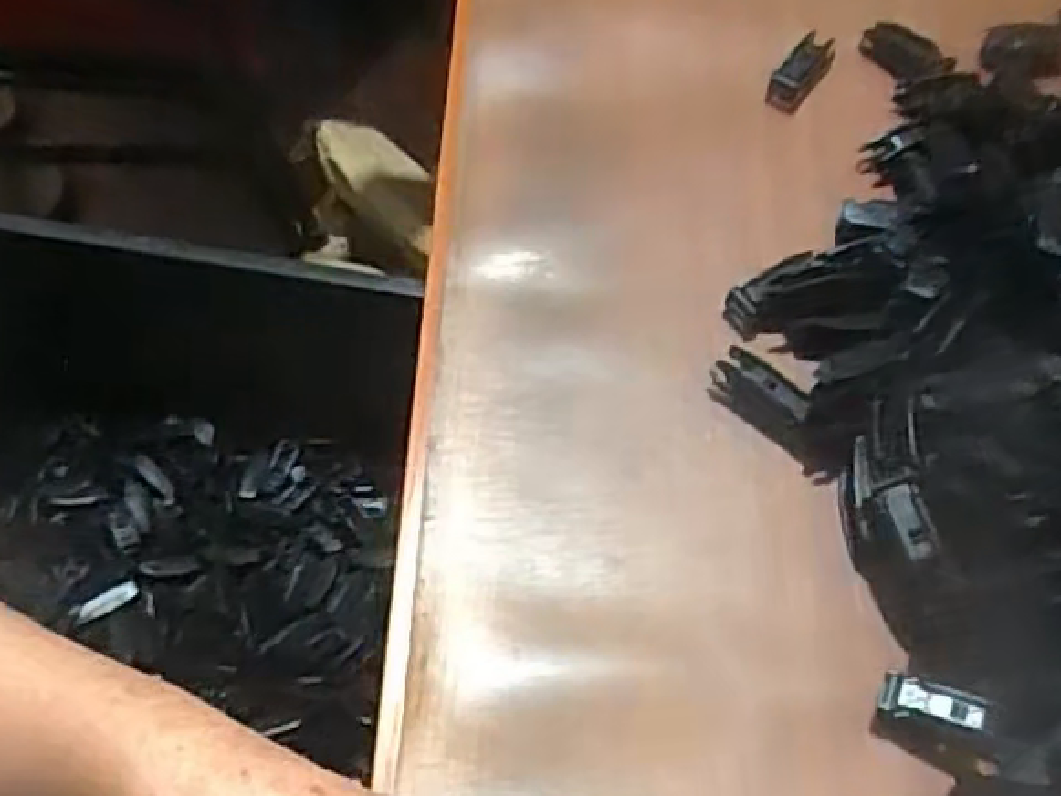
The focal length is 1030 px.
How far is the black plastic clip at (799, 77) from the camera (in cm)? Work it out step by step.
Endpoints: (831, 38), (774, 109)
Physical size ~ 4.6 cm
Size in pixels = sqrt((831 - 774)**2 + (109 - 38)**2) = 91 px
Distance from the camera = focal length * physical size / size in pixels = 1030 * 4.6 / 91 = 52.1 cm
